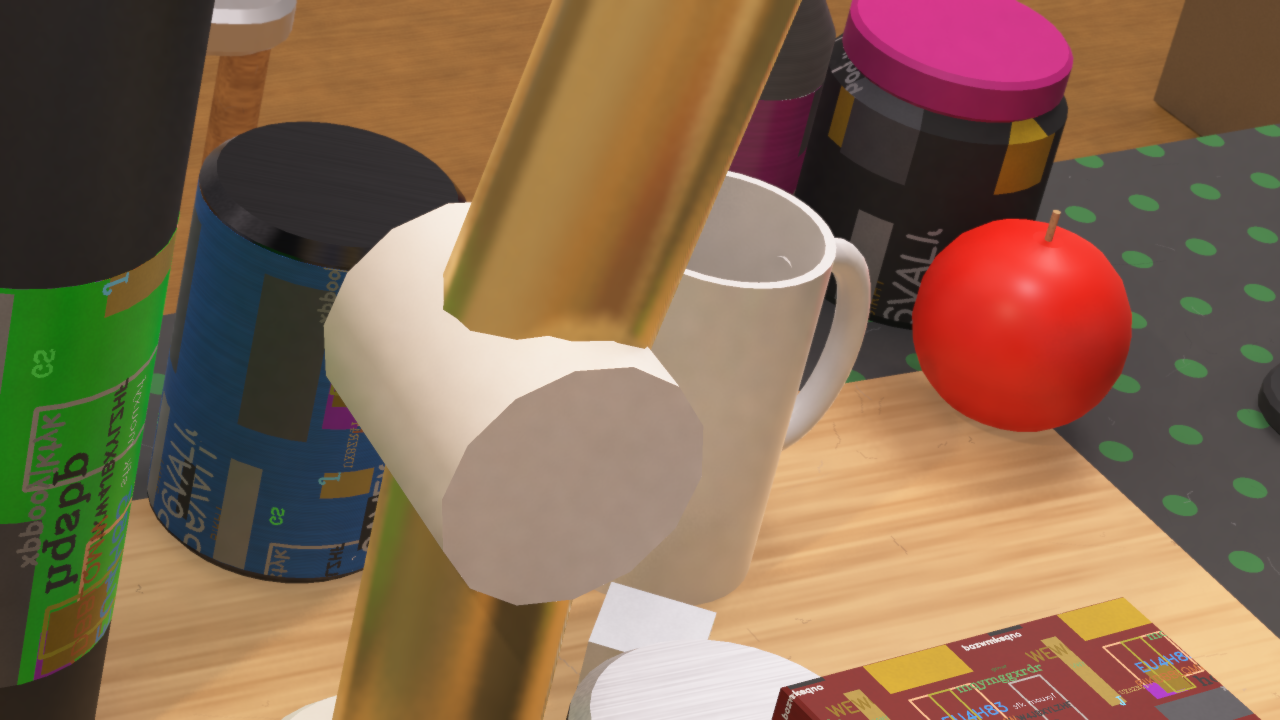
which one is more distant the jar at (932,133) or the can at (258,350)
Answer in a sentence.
I'd go with the jar.

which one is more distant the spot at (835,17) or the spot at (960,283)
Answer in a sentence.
I'd go with the spot at (835,17).

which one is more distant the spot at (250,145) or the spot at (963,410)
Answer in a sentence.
I'd go with the spot at (963,410).

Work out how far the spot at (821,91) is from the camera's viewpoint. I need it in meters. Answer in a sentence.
That's 1.167 m.

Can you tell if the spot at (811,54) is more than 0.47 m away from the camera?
Yes

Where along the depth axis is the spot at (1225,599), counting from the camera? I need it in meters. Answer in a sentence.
I'd say 1.114 m.

